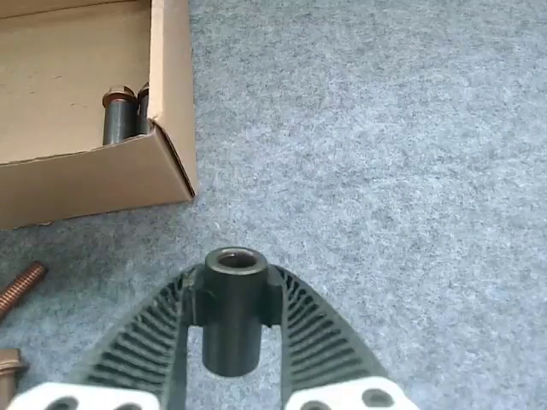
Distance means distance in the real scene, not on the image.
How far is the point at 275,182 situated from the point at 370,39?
12.9 cm

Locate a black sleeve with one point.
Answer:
[232, 315]

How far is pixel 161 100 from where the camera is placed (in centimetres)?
15.5

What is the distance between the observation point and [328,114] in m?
0.23

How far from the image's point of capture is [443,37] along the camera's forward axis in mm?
262

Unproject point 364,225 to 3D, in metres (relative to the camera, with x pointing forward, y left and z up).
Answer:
(0.198, -0.044, -0.010)

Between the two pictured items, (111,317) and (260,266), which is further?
(111,317)

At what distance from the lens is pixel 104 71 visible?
0.857 feet

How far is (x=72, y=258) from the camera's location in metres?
0.20

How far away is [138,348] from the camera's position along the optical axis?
86 millimetres

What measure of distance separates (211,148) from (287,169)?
0.05 m

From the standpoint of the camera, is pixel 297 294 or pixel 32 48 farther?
pixel 32 48

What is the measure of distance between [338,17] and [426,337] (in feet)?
0.72

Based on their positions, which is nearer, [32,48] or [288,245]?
[288,245]

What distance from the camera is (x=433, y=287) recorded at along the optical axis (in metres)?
0.18

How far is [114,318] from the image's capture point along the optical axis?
0.603ft

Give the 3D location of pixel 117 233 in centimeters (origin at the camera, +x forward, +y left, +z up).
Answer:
(20.4, 8.6, -1.5)

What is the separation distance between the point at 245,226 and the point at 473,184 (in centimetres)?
12.3
